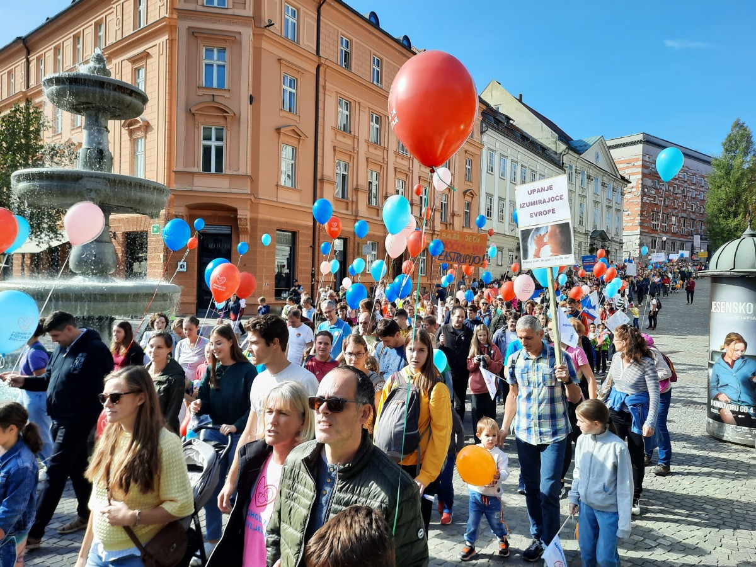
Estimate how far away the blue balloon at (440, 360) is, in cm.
479.1
